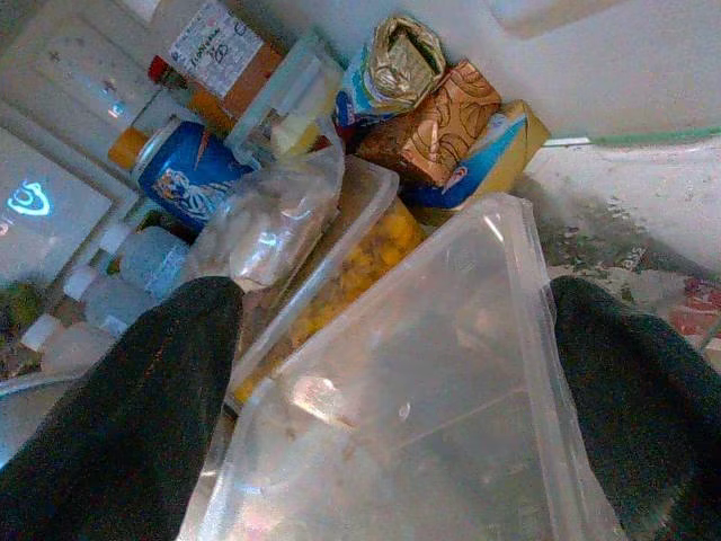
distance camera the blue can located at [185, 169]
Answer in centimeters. The blue can located at [185, 169] sits about 33.6 cm away.
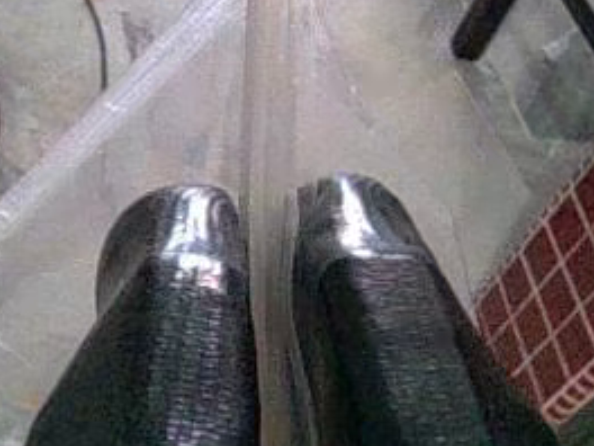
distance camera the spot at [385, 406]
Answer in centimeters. The spot at [385, 406] sits about 6.4 cm away.
